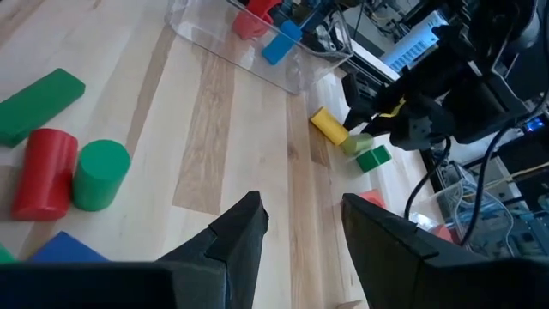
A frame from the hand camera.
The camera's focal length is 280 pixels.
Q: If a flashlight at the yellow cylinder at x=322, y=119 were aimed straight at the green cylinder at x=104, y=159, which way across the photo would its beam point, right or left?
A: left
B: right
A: A
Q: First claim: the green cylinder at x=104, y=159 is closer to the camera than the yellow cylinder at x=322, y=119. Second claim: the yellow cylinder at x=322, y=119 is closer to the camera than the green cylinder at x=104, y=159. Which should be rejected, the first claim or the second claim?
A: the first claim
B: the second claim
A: B
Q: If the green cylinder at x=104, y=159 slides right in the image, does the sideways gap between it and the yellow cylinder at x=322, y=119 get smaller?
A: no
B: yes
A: B
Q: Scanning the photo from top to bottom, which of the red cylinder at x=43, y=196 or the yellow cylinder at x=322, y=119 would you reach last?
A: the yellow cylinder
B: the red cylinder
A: B
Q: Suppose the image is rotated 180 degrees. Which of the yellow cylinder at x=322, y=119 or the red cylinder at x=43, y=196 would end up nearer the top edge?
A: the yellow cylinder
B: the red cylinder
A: B
